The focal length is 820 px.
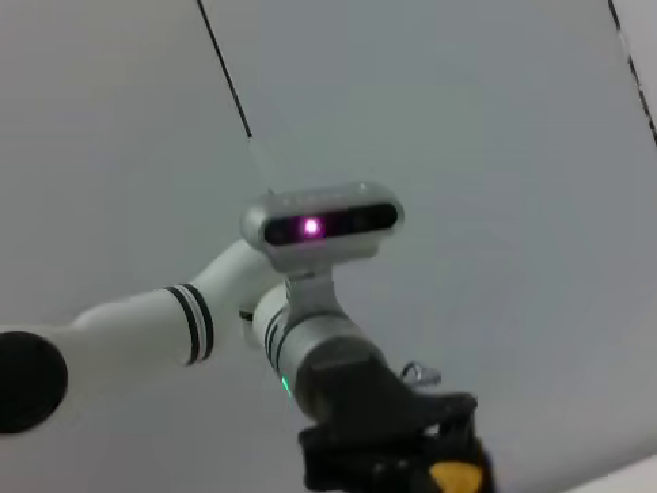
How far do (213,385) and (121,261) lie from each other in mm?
147

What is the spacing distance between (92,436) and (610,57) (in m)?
0.630

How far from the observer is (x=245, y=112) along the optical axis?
79.6cm

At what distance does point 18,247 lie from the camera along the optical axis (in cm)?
78.0

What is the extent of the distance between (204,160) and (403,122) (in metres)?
0.199

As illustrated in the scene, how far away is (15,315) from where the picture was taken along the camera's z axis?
2.560 ft

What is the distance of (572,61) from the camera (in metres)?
0.827

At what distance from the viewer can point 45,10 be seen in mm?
774

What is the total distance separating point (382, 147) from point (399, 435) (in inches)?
16.06

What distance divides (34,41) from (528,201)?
1.638 feet

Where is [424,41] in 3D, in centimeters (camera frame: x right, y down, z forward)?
(9.5, -20.3, 81.1)

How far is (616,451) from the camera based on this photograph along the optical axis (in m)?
0.847

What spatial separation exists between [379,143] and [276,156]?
0.103m

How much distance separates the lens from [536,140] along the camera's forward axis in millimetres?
828

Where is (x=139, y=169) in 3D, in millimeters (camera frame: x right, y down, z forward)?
(-179, -74, 788)

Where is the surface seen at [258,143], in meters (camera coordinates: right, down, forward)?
(-0.068, -0.100, 0.799)

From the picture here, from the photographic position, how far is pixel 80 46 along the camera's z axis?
779 millimetres

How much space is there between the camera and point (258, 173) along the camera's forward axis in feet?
2.623
